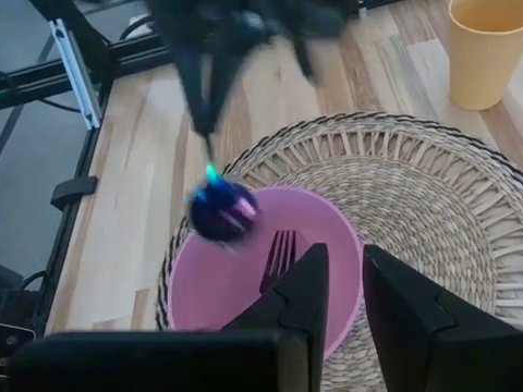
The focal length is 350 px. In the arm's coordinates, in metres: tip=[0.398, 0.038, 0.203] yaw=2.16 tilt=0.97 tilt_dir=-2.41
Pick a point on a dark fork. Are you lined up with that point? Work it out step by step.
Dark fork: at (283, 246)
Spot straight below the gripper: (380, 367)
Error right in the image ~ -0.078 m
Error up in the image ~ 0.101 m
Image right, in the arm's axes = (cos(yaw), sin(yaw)) = (cos(2.16), sin(2.16)) = (-0.556, 0.831)
Image up, in the arm's axes = (-sin(yaw), cos(yaw)) = (-0.831, -0.556)
Move = error right * image right + error up * image up = -0.078 * (-0.556, 0.831) + 0.101 * (-0.831, -0.556) = (-0.041, -0.121) m
Target = tip + move = (0.398, 0.038) + (-0.041, -0.121) = (0.357, -0.083) m
Distance to move = sqrt((-0.041)**2 + (-0.121)**2) = 0.128 m
Lined up (within 0.02 m)? 0.128 >= 0.02, so no
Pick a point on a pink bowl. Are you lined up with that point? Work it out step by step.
Pink bowl: at (216, 273)
Spot straight below the gripper: (380, 367)
Error right in the image ~ -0.132 m
Error up in the image ~ 0.072 m
Image right, in the arm's axes = (cos(yaw), sin(yaw)) = (cos(2.16), sin(2.16)) = (-0.556, 0.831)
Image up, in the arm's axes = (-sin(yaw), cos(yaw)) = (-0.831, -0.556)
Move = error right * image right + error up * image up = -0.132 * (-0.556, 0.831) + 0.072 * (-0.831, -0.556) = (0.014, -0.150) m
Target = tip + move = (0.398, 0.038) + (0.014, -0.150) = (0.412, -0.112) m
Distance to move = sqrt(0.014**2 + (-0.150)**2) = 0.151 m
Lined up (within 0.02 m)? 0.151 >= 0.02, so no
